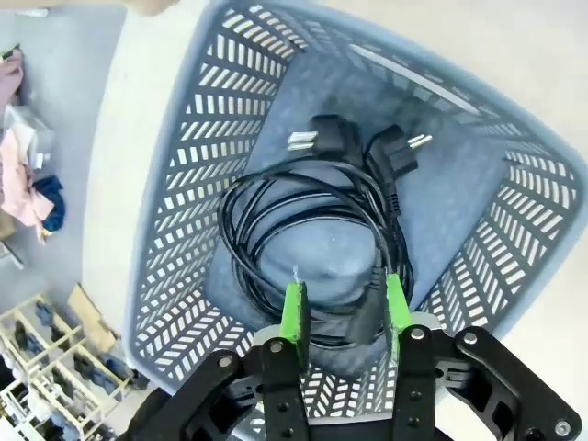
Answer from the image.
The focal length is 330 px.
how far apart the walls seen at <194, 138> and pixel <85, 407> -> around 262.8 cm
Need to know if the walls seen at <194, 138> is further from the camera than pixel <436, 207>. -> no
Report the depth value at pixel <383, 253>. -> around 24.7 cm
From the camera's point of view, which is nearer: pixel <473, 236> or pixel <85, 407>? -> pixel <473, 236>
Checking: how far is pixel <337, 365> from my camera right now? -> around 33.8 cm
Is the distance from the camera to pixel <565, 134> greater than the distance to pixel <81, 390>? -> no
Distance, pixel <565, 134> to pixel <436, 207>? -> around 13.5 cm
